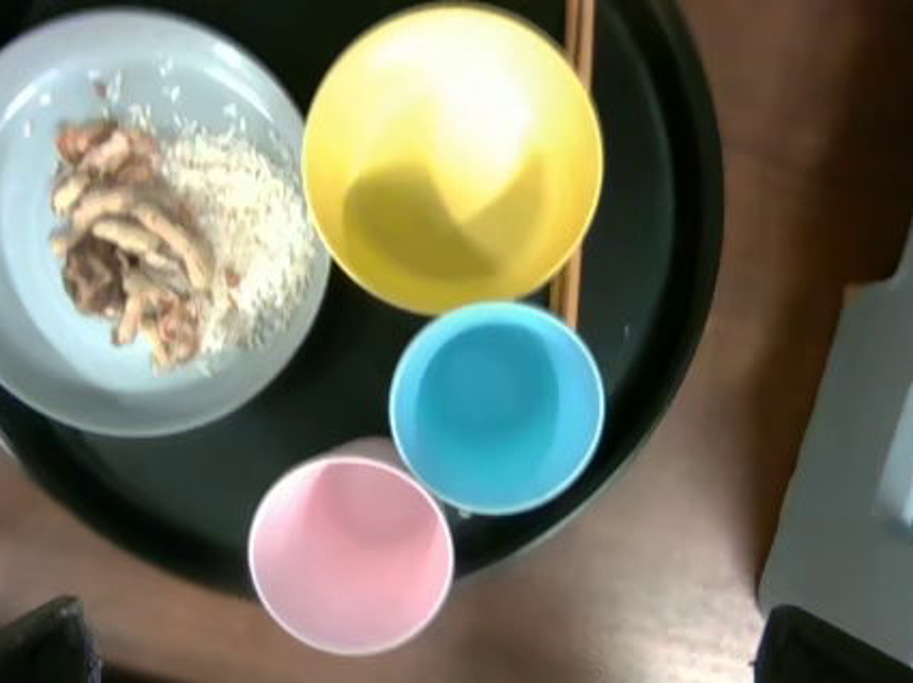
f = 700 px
How should I move, left or right, to get my gripper in line with the blue cup at pixel x=497, y=389? Answer in JSON. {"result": "right"}
Is the yellow bowl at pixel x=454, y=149 left or right of the gripper, and by how much in m? Answer in JSON. Count left as positive. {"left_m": -0.013}
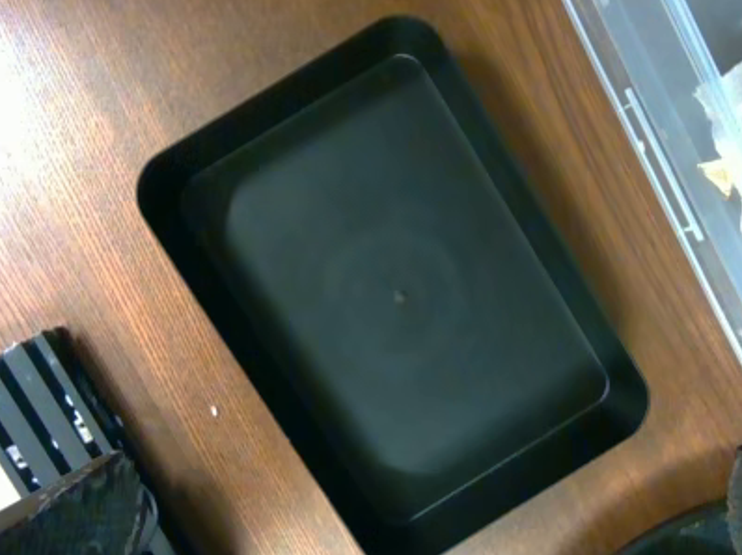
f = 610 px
How should I move, left or right, to get my gripper in line with the shallow black tray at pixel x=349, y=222? Answer in JSON. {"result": "left"}
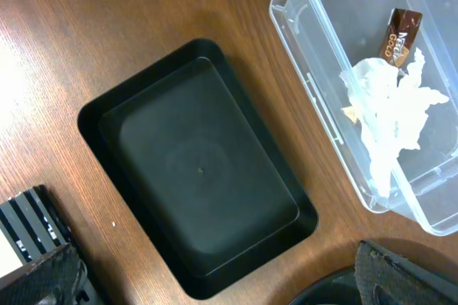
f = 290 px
How should I move, left or right, to get my gripper in line with the shallow black tray at pixel x=175, y=132? Answer in JSON. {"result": "left"}
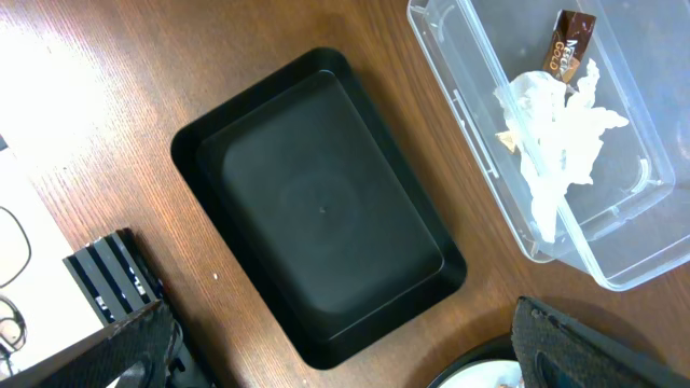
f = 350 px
How should I move, left or right, to get my gripper in line with the shallow black tray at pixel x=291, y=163? Answer in JSON. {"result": "left"}
